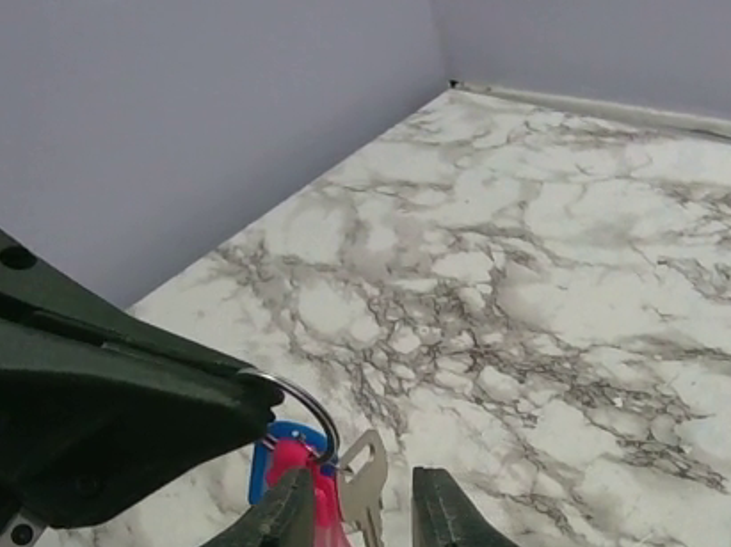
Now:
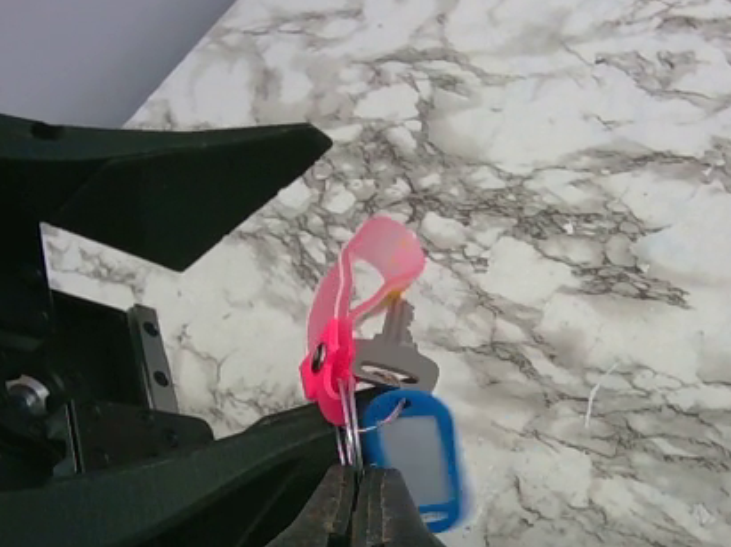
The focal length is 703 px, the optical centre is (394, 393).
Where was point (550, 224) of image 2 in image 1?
[601, 395]
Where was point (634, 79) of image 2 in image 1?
[691, 282]
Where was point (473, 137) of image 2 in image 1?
[539, 308]
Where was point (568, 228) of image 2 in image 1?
[617, 401]
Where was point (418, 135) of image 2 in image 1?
[488, 298]
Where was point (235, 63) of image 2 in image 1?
[331, 211]
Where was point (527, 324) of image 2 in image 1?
[568, 482]
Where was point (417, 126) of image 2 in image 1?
[487, 290]
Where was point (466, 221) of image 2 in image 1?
[522, 379]
